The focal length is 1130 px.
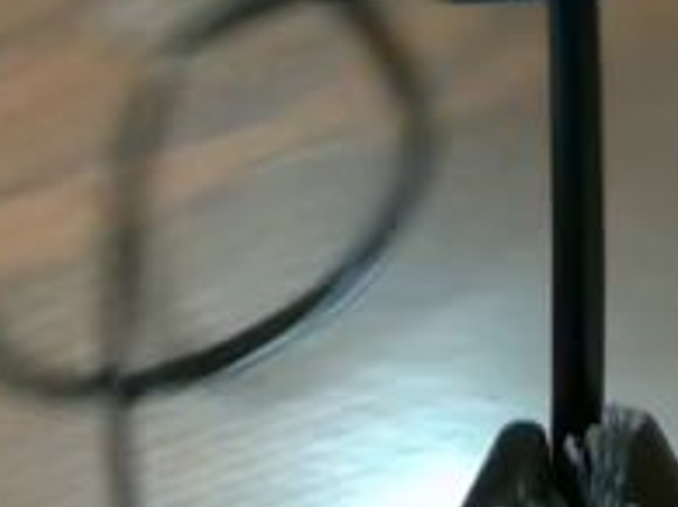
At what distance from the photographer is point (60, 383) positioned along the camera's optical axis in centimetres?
27.3

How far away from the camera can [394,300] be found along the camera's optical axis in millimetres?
253

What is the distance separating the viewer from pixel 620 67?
0.230 m

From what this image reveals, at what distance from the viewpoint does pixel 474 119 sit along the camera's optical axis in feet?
0.784

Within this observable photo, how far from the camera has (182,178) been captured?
0.255 m

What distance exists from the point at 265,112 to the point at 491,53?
5.0 centimetres

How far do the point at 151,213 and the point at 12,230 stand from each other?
0.102 ft

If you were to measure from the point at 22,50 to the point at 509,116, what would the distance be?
105mm

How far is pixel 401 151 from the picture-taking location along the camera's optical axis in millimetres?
244

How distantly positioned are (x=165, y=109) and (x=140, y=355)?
0.184 feet

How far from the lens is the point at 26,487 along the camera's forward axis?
0.282 metres

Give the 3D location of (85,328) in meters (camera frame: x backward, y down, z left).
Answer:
(-0.268, 0.016, 0.054)

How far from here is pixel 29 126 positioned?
258 mm

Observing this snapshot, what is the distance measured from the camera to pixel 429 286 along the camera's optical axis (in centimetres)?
25.1

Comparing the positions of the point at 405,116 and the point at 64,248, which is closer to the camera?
the point at 405,116

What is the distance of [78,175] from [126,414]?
5.5cm

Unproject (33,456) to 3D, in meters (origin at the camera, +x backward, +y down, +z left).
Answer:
(-0.279, 0.045, 0.067)

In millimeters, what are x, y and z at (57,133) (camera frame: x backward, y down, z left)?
(-257, -27, 59)

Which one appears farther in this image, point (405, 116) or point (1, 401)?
point (1, 401)
